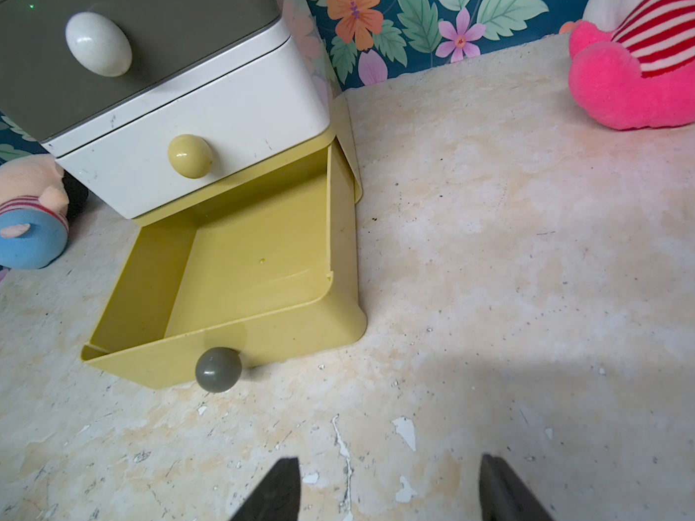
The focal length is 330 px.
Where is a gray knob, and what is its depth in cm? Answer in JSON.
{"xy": [220, 362], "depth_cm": 22.3}
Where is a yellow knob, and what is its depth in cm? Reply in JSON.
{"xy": [190, 153], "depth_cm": 23.4}
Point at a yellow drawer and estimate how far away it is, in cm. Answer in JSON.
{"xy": [240, 275], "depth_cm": 31.9}
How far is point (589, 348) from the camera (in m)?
0.190
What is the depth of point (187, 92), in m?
0.224
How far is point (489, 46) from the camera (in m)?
0.422
